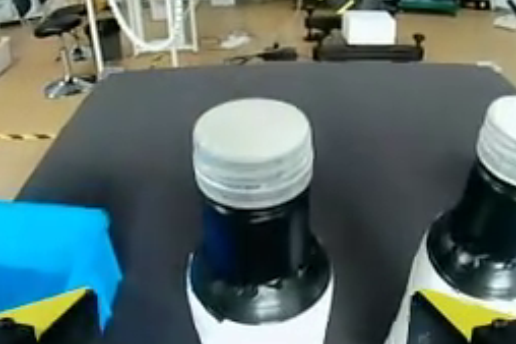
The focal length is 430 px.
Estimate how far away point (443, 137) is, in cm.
50.2
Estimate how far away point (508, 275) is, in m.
0.153
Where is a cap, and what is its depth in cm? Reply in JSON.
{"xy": [252, 143], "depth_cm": 13.2}
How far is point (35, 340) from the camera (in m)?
0.074
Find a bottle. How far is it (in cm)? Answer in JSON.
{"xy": [480, 255], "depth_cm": 15.7}
